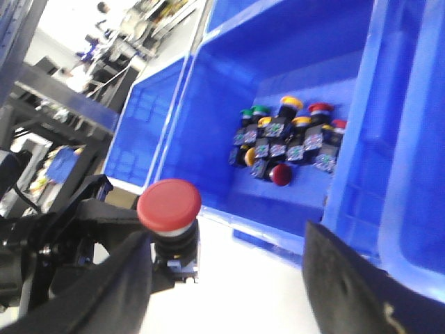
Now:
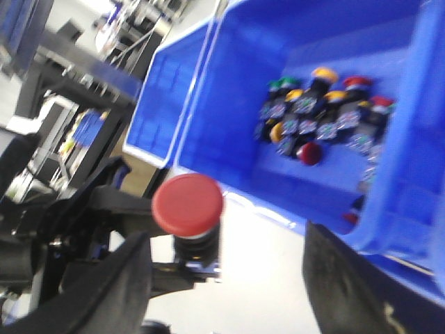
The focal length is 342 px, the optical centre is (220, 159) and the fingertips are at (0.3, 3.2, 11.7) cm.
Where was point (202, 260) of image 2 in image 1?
[182, 259]
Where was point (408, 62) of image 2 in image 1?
[356, 85]
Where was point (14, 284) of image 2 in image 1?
[3, 293]
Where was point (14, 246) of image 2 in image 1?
[4, 257]
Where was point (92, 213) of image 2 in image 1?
[77, 225]
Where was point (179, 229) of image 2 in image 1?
[161, 226]
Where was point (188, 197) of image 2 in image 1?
[169, 198]
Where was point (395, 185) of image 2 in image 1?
[350, 191]
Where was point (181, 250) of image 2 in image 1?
[163, 251]
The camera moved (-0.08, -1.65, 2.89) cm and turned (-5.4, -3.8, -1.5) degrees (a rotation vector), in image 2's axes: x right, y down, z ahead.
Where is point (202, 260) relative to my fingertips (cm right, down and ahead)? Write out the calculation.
Match in image 1: (182, 259)
Lens distortion: small
With the camera's turn undone = (182, 259) rotated by (5.4, 3.8, 1.5) degrees = (203, 224)
Shift in y = 224 - 260 = -36 px
Pixels from centre = 224 - 159 = 65 px
Depth = (focal length · move down - pixels from centre · move ahead) / shift = (342 · (-1.65) - 65 · 2.89) / (-36) = (-564.3 - 187.85) / (-36) = -752.15 / (-36) = 20.9 cm
Right of the camera = (x - centre x) · depth / focal length = (202 - 220) · 20.9 / 342 = -1.1 cm
Down from the camera = (y - centre y) · depth / focal length = (260 - 159) · 20.9 / 342 = 6.2 cm
From the fingertips = (right, down, depth) - fingertips = (-1.1, 6.2, 20.9) - (0.3, 3.2, 11.7) = (-1.4, 3.0, 9.2) cm
Between the fingers? no
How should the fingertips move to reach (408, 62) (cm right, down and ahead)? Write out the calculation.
Match in image 1: (356, 85)
Lens distortion: small
With the camera's turn undone = (356, 85) rotated by (5.4, 3.8, 1.5) degrees = (389, 52)
Shift in x = 389 - 408 = -19 px
Pixels from centre = 389 - 220 = 169 px
Depth = (focal length · move right - pixels from centre · move ahead) / shift = (342 · (-0.08) - 169 · 2.89) / (-19) = (-27.36 - 488.41) / (-19) = -515.77 / (-19) = 27.1 cm
Right of the camera = (x - centre x) · depth / focal length = (408 - 220) · 27.1 / 342 = 14.9 cm
Down from the camera = (y - centre y) · depth / focal length = (62 - 159) · 27.1 / 342 = -7.7 cm
From the fingertips = (right, down, depth) - fingertips = (14.9, -7.7, 27.1) - (0.3, 3.2, 11.7) = (14.6, -10.9, 15.4) cm
Between the fingers? no
